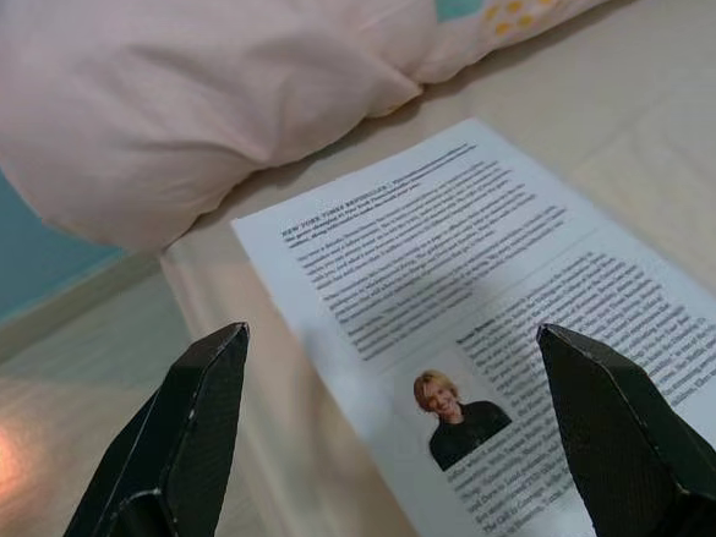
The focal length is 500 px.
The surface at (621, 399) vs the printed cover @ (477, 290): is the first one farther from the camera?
No
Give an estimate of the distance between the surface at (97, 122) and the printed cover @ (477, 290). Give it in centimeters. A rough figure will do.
17 cm
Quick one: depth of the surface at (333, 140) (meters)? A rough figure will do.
0.26 m
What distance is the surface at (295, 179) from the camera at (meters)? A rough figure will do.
0.27 m
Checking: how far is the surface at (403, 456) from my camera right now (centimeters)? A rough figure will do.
18 cm
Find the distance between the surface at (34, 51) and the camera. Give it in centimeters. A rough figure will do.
19 cm
